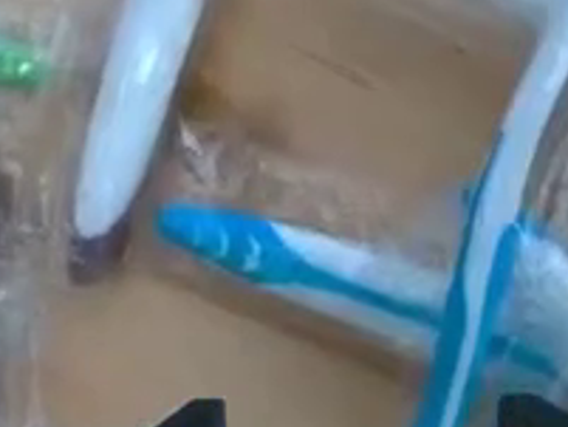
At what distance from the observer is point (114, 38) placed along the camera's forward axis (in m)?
0.169

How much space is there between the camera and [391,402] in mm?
163

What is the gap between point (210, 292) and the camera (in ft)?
0.564

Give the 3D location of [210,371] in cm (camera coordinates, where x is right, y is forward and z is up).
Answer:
(-1.4, 17.2, -3.0)

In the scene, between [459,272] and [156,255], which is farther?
[156,255]

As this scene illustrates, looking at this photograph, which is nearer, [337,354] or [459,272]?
[459,272]

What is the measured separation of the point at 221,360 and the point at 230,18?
2.48 inches

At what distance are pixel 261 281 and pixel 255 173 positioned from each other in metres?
0.020

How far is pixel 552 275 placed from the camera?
0.137 meters

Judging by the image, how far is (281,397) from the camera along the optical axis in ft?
0.553

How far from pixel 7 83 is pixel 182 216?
0.038m

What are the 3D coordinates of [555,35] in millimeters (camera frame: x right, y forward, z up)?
(39, 134, 26)

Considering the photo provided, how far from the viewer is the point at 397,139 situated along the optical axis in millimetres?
162

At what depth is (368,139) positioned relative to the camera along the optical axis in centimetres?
16.3

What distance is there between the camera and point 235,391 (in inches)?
6.73

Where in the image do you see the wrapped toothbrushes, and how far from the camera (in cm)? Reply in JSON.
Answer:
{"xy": [501, 301], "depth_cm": 13.6}

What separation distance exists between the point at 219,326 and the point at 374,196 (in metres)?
0.038
